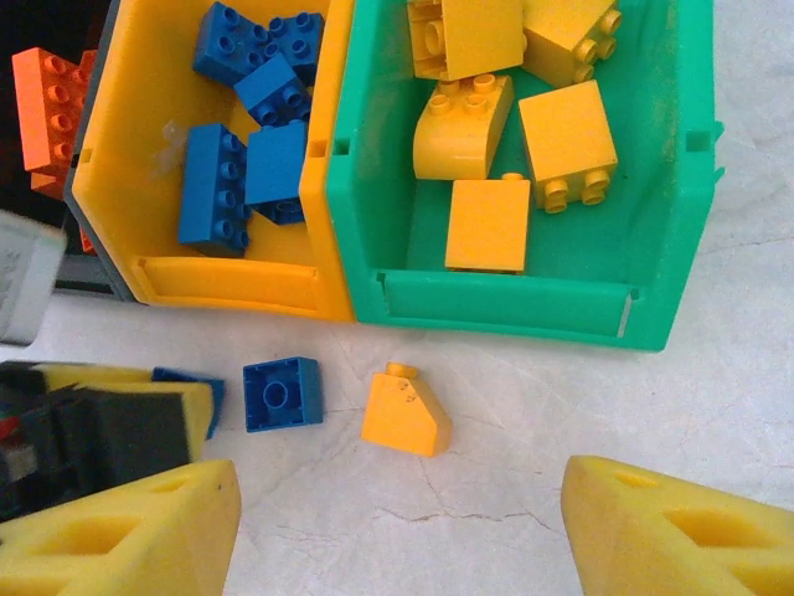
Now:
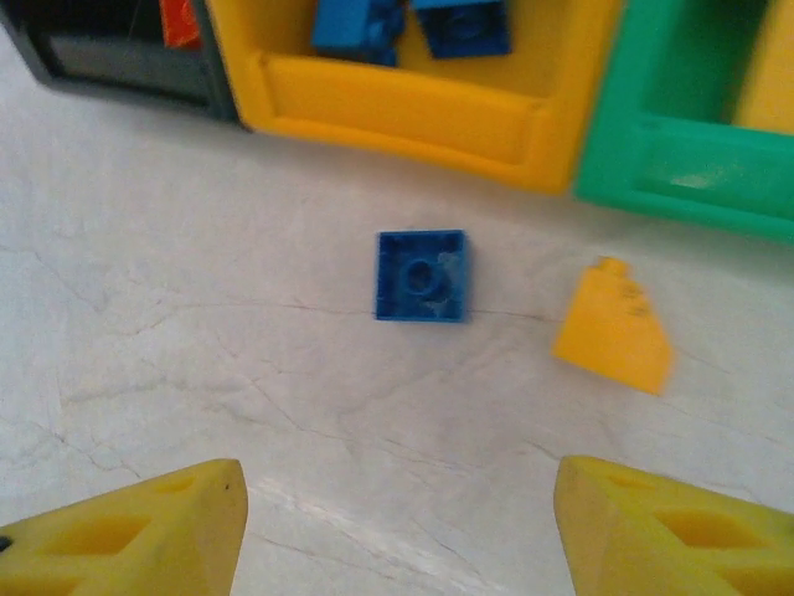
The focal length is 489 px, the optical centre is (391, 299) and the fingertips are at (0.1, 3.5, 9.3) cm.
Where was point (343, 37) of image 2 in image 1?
[198, 235]
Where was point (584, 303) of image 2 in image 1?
[377, 399]
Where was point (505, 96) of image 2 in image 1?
[294, 267]
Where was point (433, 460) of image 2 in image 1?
[314, 536]
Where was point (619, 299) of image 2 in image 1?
[398, 392]
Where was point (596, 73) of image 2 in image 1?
[334, 251]
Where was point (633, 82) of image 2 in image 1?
[355, 253]
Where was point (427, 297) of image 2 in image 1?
[283, 409]
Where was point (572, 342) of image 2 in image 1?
[373, 428]
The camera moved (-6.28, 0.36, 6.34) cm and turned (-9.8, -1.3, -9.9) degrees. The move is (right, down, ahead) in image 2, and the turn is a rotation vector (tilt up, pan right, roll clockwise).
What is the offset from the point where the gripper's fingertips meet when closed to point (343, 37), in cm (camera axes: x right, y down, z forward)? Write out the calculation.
In image 1: (198, 235)
Lens distortion: small
Corrected for the turn = (198, 235) rotated by (9.8, 1.3, 9.9) degrees = (224, 115)
Disparity in x = 224 - 343 = -119 px
Pixels from centre = 224 - 391 = -167 px
Depth = (focal length * move right - pixels from centre * move ahead) / disparity = (489 * (-6.28) - (-167) * 6.34) / (-119) = (-3070.92 - (-1058.78)) / (-119) = -2012.14 / (-119) = 16.9 cm
Right of the camera = (x - centre x) * depth / focal length = (343 - 391) * 16.9 / 489 = -1.7 cm
Down from the camera = (y - centre y) * depth / focal length = (37 - 299) * 16.9 / 489 = -9.1 cm
Offset = (right, down, depth) - fingertips = (-1.7, -9.1, 16.9) - (0.1, 3.5, 9.3) = (-1.8, -12.6, 7.6) cm
Is that point where the fingertips would close? no
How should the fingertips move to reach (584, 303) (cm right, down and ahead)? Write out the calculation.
In image 1: (377, 399)
Lens distortion: small
Corrected for the turn = (377, 399) rotated by (9.8, 1.3, 9.9) degrees = (379, 312)
Disparity in x = 379 - 584 = -205 px
Pixels from centre = 379 - 391 = -12 px
Depth = (focal length * move right - pixels from centre * move ahead) / disparity = (489 * (-6.28) - (-12) * 6.34) / (-205) = (-3070.92 - (-76.08)) / (-205) = -2994.84 / (-205) = 14.6 cm
Right of the camera = (x - centre x) * depth / focal length = (584 - 391) * 14.6 / 489 = 5.8 cm
Down from the camera = (y - centre y) * depth / focal length = (303 - 299) * 14.6 / 489 = 0.1 cm
Offset = (right, down, depth) - fingertips = (5.8, 0.1, 14.6) - (0.1, 3.5, 9.3) = (5.7, -3.4, 5.3) cm
Is that point where the fingertips would close? no
